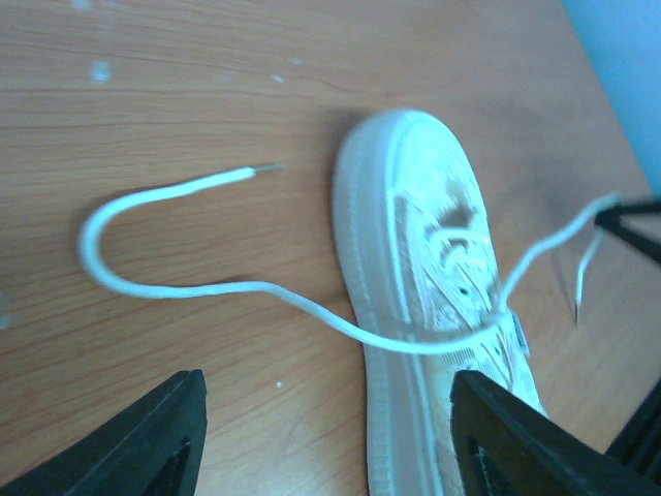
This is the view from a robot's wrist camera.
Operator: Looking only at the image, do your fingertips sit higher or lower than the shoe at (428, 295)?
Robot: lower
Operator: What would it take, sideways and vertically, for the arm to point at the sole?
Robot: right by 3.4 cm, down by 9.4 cm
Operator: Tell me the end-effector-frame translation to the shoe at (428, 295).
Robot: right by 4.6 cm, down by 2.6 cm, forward by 9.0 cm
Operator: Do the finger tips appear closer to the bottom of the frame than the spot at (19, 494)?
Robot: no
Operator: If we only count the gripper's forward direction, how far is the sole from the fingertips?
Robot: 5.3 cm
